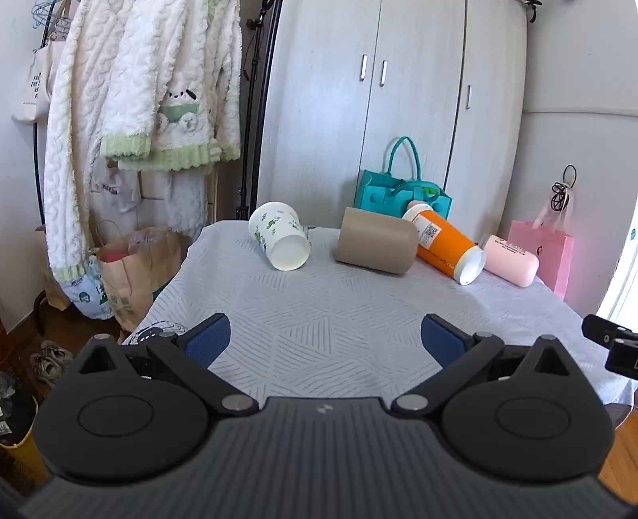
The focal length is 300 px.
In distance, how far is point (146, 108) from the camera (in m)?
0.460

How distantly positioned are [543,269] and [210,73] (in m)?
1.188

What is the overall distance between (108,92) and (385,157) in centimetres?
86.8

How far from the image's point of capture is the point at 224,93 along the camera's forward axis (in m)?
0.791

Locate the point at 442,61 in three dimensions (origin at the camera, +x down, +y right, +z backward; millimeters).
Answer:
(-678, 438, -873)

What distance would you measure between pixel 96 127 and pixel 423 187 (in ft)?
3.137

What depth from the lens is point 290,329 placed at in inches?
10.40

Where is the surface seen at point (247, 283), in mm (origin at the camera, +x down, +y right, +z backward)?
(41, -85, -325)

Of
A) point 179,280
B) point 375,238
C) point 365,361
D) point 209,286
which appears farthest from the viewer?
point 375,238

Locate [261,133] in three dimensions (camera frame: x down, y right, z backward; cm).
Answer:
(-37.1, -20.2, -91.0)

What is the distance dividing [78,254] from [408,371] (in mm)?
839

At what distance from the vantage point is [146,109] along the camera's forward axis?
46.0 cm

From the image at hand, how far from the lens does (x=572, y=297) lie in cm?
70.4

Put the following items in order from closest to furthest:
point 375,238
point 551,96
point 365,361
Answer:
point 365,361
point 375,238
point 551,96

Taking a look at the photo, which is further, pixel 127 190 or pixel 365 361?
pixel 127 190

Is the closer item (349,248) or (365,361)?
(365,361)

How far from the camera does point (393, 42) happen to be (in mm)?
834

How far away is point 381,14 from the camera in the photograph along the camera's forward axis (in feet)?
2.578

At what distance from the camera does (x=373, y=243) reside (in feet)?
1.226

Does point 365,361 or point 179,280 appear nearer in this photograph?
point 365,361

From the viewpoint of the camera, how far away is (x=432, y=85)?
90.6 cm

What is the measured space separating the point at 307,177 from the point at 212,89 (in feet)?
1.421

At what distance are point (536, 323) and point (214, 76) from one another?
3.072 feet
